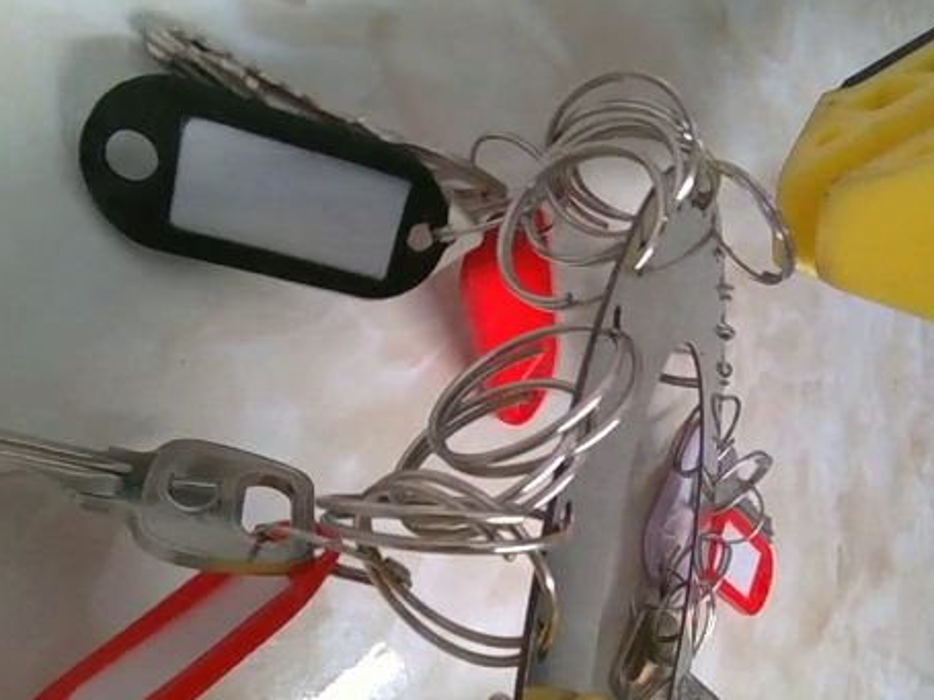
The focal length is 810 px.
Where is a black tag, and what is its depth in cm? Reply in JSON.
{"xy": [206, 175], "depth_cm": 10.5}
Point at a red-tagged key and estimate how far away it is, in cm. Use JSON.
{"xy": [124, 690], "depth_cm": 9.2}
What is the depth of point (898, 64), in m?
0.138
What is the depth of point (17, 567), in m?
0.098
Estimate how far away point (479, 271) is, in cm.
13.2
